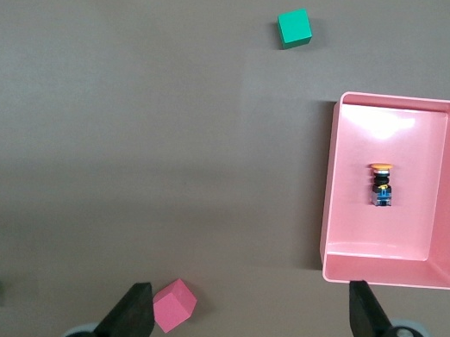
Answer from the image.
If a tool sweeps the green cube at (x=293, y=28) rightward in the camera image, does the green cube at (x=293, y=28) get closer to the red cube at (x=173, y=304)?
No.

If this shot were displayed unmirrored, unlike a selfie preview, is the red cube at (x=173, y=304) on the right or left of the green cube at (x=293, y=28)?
Left.

